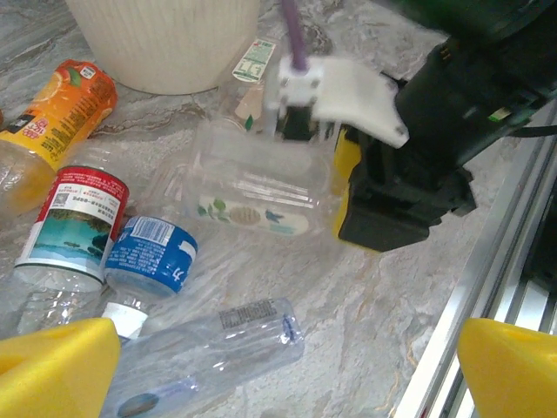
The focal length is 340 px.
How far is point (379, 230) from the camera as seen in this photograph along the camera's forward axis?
21.5 centimetres

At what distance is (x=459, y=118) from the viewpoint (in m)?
0.167

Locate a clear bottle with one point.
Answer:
[257, 187]

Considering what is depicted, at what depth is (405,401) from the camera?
0.278 meters

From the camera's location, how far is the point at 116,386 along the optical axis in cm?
26.3

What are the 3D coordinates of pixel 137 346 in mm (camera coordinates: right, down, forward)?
(-118, 111, 275)

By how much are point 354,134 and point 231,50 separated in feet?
0.830

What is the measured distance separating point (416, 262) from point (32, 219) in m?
0.378

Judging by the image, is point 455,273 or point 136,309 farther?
point 455,273

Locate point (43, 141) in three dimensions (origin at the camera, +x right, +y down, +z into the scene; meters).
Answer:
(-0.220, -0.063, 0.312)

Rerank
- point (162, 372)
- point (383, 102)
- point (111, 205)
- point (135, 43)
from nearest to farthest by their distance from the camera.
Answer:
point (383, 102) → point (162, 372) → point (111, 205) → point (135, 43)

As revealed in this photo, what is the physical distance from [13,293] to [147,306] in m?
0.114

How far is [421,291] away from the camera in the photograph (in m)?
0.328

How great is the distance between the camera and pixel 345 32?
53.1 cm

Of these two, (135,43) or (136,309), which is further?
(135,43)

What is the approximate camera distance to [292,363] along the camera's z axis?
28.4 cm

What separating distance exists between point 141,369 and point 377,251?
0.207 metres

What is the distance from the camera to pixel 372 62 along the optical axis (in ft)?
1.637
